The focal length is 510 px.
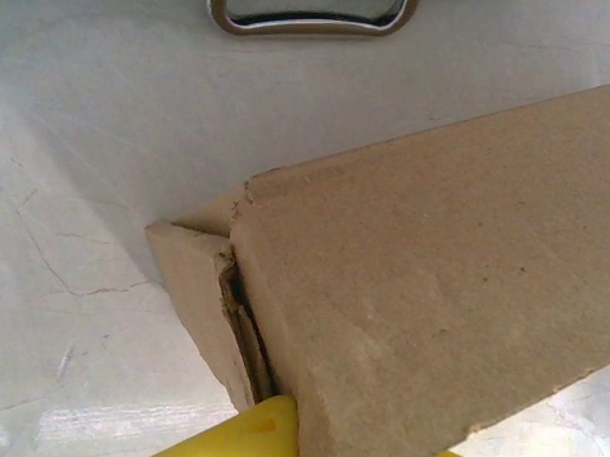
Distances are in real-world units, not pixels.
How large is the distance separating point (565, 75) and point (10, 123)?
0.306m

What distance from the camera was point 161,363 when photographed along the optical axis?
24.2 centimetres

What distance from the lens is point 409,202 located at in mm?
95

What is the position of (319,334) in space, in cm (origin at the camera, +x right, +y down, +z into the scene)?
(0.2, 1.5, 7.3)

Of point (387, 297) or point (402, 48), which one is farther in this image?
point (402, 48)

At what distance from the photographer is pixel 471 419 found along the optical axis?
0.215ft

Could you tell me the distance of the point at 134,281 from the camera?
9.14 inches

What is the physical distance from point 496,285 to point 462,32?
236 mm

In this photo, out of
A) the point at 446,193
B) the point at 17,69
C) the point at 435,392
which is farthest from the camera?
the point at 17,69

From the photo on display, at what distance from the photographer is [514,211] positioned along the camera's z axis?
97 mm

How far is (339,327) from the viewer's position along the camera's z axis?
74 mm

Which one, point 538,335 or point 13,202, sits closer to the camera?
point 538,335

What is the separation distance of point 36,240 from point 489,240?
0.193m

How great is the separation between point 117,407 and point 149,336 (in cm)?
3.7

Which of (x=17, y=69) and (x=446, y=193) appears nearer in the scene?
(x=446, y=193)

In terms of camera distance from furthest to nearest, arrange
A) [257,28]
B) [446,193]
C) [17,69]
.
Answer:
[257,28]
[17,69]
[446,193]

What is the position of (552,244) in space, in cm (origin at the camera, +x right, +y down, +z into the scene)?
(4.5, 0.3, 9.2)

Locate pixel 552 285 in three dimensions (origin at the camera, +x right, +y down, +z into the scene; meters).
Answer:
(0.041, 0.010, 0.084)

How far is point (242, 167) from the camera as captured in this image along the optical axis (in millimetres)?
243

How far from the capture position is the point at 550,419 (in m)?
0.356

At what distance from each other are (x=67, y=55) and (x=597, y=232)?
204 mm

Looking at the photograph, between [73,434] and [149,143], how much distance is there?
5.53 inches

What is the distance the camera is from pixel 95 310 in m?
0.227
